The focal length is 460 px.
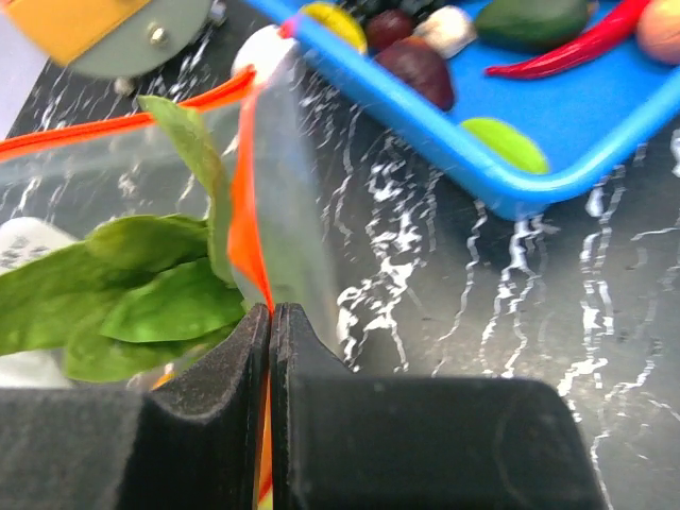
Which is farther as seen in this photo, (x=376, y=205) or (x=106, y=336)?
(x=376, y=205)

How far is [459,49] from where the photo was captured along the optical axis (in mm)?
472

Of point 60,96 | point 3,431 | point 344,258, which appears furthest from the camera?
point 60,96

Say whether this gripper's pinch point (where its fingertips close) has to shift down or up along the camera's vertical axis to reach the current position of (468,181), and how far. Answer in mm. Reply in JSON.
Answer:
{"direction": "up", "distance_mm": 83}

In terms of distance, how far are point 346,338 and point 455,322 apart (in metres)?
0.10

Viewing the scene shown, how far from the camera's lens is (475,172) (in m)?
0.32

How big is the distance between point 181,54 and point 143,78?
6.0 centimetres

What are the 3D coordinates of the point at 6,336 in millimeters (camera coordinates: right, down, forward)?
(-106, 26, 136)

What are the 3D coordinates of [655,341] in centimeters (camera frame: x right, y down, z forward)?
(23.6, 6.5, 36.6)

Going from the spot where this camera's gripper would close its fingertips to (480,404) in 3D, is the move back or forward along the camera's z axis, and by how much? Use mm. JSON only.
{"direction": "back", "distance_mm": 114}

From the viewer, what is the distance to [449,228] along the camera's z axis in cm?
43.3

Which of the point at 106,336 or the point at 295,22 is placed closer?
the point at 106,336

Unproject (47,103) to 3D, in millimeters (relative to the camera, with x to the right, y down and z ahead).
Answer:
(-427, -221, 633)

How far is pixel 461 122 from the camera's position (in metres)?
0.46

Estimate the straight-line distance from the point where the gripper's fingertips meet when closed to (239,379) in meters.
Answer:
0.07

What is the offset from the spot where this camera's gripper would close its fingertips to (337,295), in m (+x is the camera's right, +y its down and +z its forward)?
(0.019, 0.020, 0.288)

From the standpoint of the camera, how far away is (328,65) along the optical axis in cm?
46.2

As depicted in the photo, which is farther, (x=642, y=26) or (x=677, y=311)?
(x=642, y=26)

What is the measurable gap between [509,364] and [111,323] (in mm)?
321

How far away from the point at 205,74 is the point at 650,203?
49.7cm

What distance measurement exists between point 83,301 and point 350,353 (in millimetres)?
287

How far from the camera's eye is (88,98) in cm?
61.4

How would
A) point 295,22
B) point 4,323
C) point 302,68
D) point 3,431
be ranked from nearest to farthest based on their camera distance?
1. point 3,431
2. point 4,323
3. point 295,22
4. point 302,68

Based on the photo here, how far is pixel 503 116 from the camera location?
17.87 inches

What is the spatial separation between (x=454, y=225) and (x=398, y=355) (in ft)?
0.42

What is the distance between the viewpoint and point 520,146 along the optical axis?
39.1 centimetres

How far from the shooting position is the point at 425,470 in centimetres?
3.1
